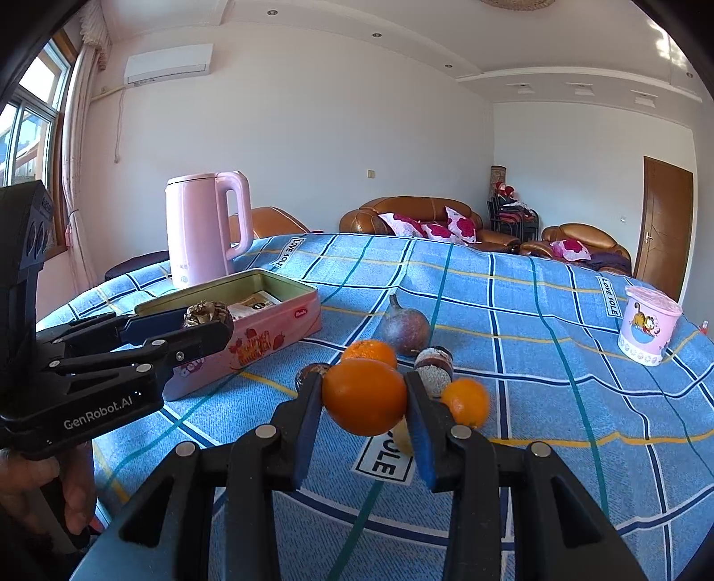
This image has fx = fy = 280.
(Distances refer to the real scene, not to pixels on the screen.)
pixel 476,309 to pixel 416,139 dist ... 3.25 meters
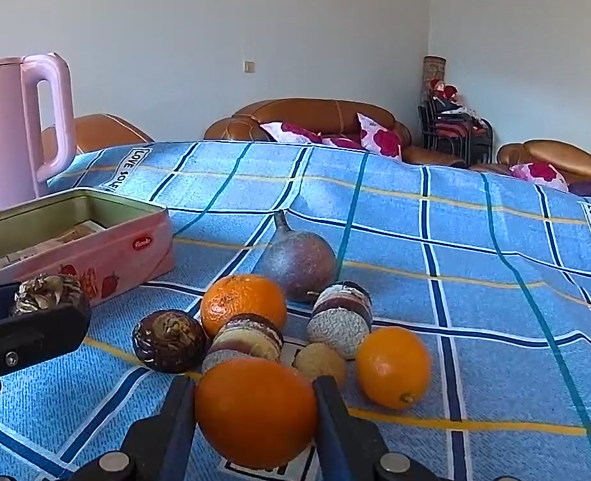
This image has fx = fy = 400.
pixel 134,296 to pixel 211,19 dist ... 2.73 meters
